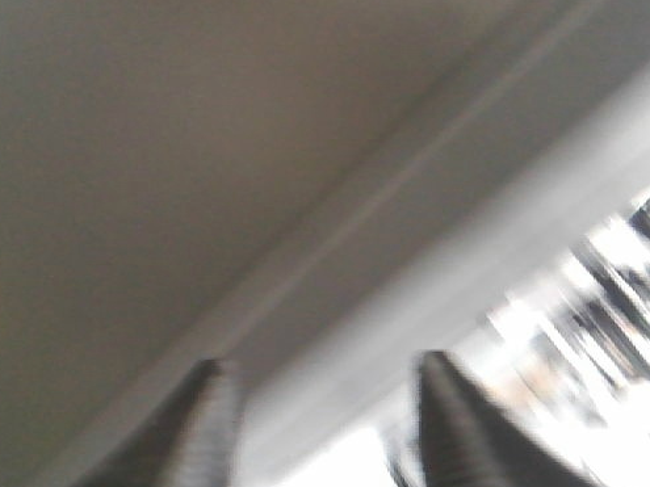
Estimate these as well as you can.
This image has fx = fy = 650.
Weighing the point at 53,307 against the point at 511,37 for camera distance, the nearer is the point at 511,37.
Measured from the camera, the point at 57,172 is 6.7 inches away.
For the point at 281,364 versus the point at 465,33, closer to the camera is the point at 465,33.
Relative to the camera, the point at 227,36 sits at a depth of 6.1 inches.
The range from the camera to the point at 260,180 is 6.8 inches.
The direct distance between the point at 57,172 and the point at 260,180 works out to 2.1 inches.
